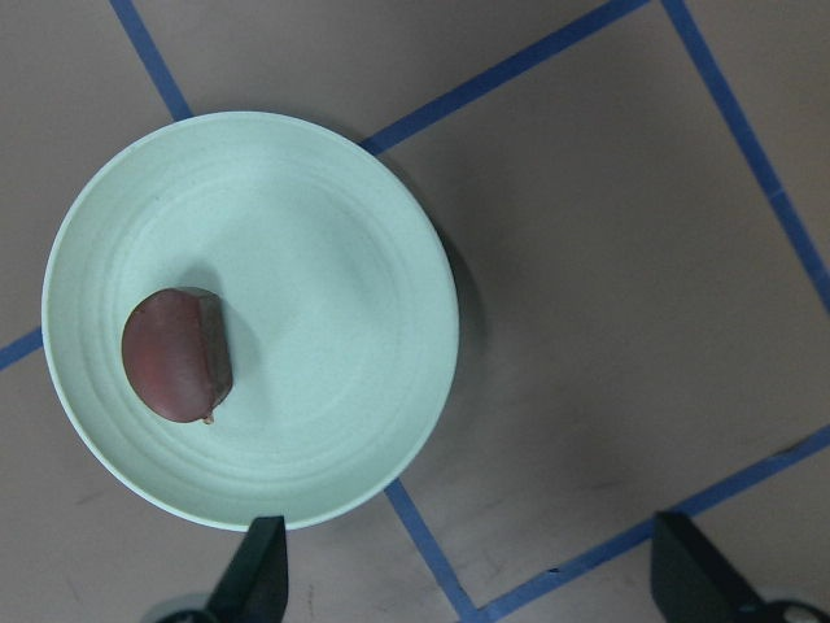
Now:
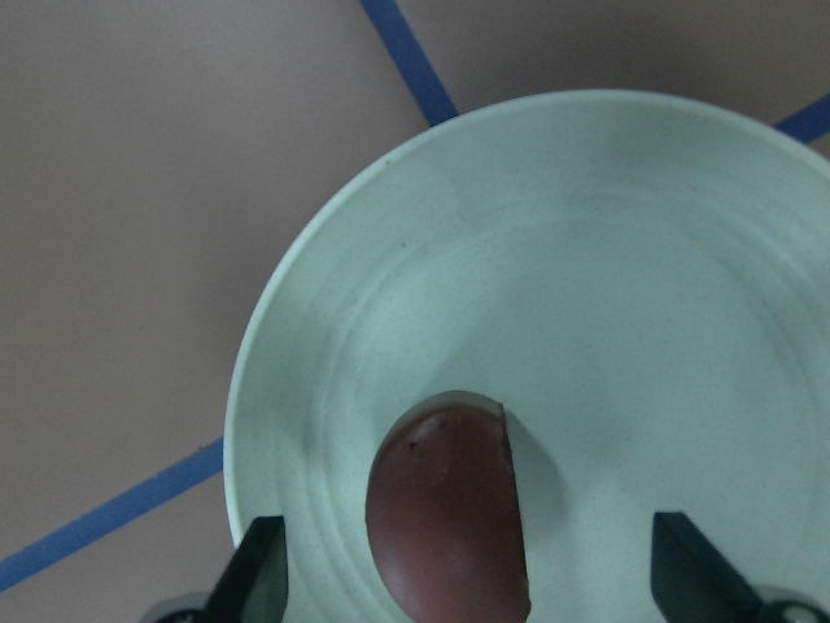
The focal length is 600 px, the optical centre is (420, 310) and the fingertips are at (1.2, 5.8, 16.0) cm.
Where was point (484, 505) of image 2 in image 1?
[183, 341]
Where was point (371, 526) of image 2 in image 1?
[124, 358]
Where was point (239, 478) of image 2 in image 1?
[52, 337]
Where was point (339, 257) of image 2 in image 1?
[112, 205]
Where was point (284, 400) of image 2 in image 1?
[84, 293]
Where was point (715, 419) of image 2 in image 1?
[342, 303]
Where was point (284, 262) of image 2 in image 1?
[73, 208]
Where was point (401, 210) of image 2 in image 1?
[151, 177]
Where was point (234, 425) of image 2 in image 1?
[47, 306]
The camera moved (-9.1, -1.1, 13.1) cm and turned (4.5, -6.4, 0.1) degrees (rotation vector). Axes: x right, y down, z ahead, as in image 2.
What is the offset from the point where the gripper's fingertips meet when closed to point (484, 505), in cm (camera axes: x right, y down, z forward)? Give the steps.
In image 1: (183, 341)
Lens distortion: small
Without the rotation = (183, 341) rotated by (-4.5, 6.4, -0.1) degrees = (256, 387)
Shift in x = 256 - 484 = -228 px
Pixels from centre = 256 - 420 = -164 px
Depth = (focal length * move right - pixels from centre * move ahead) / shift = (600 * (-9.1) - (-164) * 13.1) / (-228) = (-5460 - (-2148.4)) / (-228) = -3311.6 / (-228) = 14.5 cm
Right of the camera = (x - centre x) * depth / focal length = (484 - 420) * 14.5 / 600 = 1.5 cm
Down from the camera = (y - centre y) * depth / focal length = (505 - 310) * 14.5 / 600 = 4.7 cm
Offset = (right, down, depth) - fingertips = (1.5, 4.7, 14.5) - (1.2, 5.8, 16.0) = (0.3, -1.1, -1.5) cm
Would closing now pinch that exact spot? maybe
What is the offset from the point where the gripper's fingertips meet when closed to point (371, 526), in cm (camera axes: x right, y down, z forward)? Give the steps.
In image 1: (124, 358)
Lens distortion: small
Without the rotation = (124, 358) rotated by (-4.5, 6.4, -0.1) degrees = (201, 403)
Shift in x = 201 - 371 = -170 px
Pixels from centre = 201 - 420 = -219 px
Depth = (focal length * move right - pixels from centre * move ahead) / shift = (600 * (-9.1) - (-219) * 13.1) / (-170) = (-5460 - (-2868.9)) / (-170) = -2591.1 / (-170) = 15.2 cm
Right of the camera = (x - centre x) * depth / focal length = (371 - 420) * 15.2 / 600 = -1.2 cm
Down from the camera = (y - centre y) * depth / focal length = (526 - 310) * 15.2 / 600 = 5.5 cm
Offset = (right, down, depth) - fingertips = (-1.2, 5.5, 15.2) - (1.2, 5.8, 16.0) = (-2.4, -0.3, -0.8) cm
Would closing now pinch that exact spot? maybe
